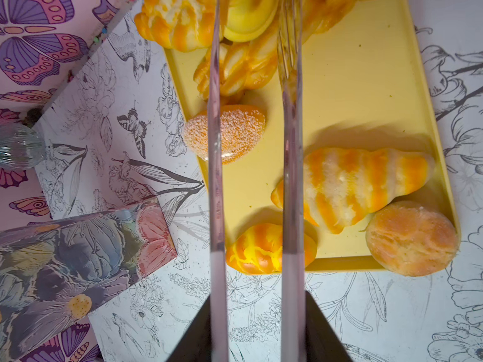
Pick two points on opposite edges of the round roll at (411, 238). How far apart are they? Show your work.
Actual size ≈ 6.1 cm
Edges: (396, 272), (426, 208)
Size in pixels = √((426 - 396)² + (272 - 208)²) = 71 px
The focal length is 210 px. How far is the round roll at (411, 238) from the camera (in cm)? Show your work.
Distance = focal length · actual size / size in pixels = 210 · 6.1 / 71 = 18.0 cm
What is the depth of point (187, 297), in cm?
40.9
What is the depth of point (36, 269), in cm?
24.4
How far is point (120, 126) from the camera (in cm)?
40.1
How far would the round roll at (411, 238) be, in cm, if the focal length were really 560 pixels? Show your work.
Distance = focal length · actual size / size in pixels = 560 · 6.1 / 71 = 48.1 cm
